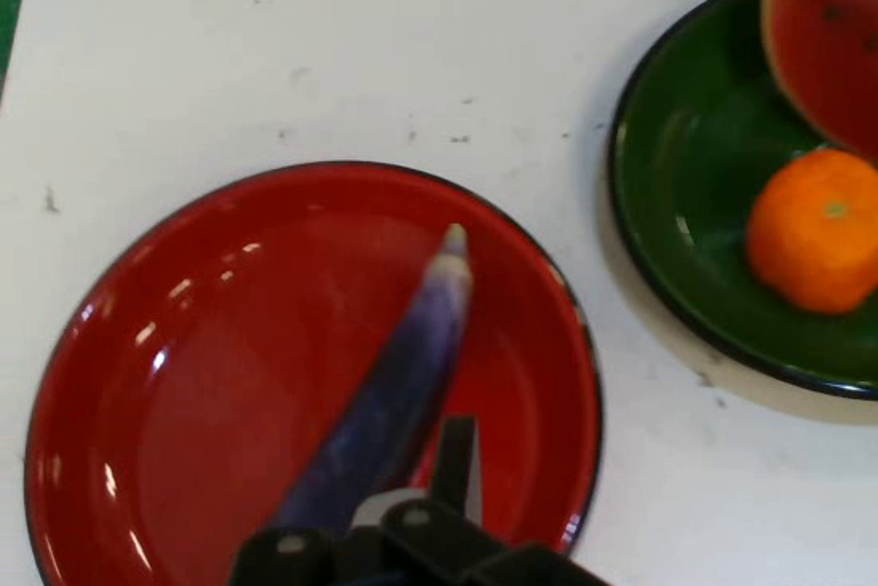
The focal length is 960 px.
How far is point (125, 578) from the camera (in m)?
0.401
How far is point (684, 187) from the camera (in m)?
0.460
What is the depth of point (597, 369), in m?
0.403
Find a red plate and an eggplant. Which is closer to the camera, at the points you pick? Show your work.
Red plate: pixel (144, 369), depth ≈ 44.6 cm
Eggplant: pixel (383, 399), depth ≈ 40.3 cm
Compare the depths: 40.3 < 44.6
Closer: eggplant
